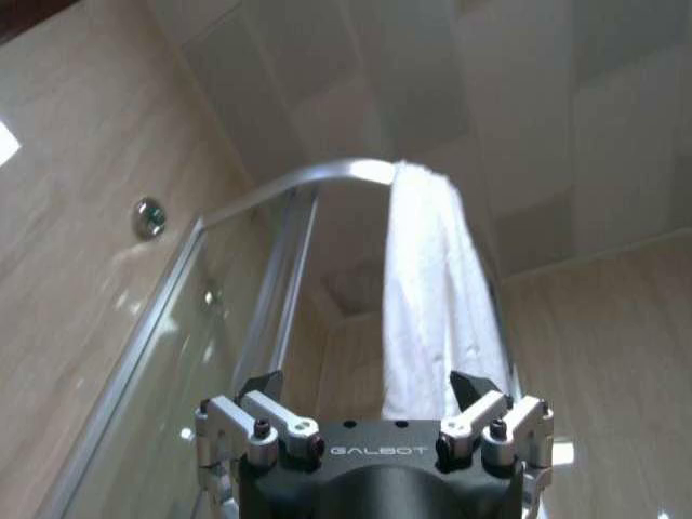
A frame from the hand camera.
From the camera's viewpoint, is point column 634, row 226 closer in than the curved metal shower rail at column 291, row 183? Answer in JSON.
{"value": false}
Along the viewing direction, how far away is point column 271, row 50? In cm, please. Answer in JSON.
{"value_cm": 118.4}
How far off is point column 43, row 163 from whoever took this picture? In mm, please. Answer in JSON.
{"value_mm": 789}
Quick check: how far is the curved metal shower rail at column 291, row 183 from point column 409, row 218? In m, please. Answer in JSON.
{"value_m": 0.380}
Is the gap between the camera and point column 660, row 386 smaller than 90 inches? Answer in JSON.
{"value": true}
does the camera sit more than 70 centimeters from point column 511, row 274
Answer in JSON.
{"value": true}
